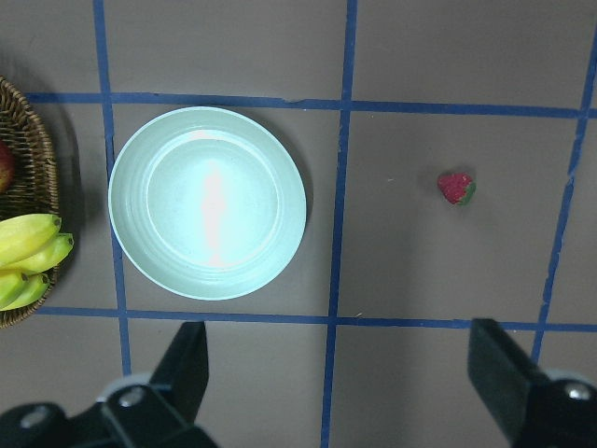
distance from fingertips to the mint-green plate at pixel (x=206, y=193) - 32.1 centimeters
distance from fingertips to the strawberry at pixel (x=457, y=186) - 31.2 centimeters
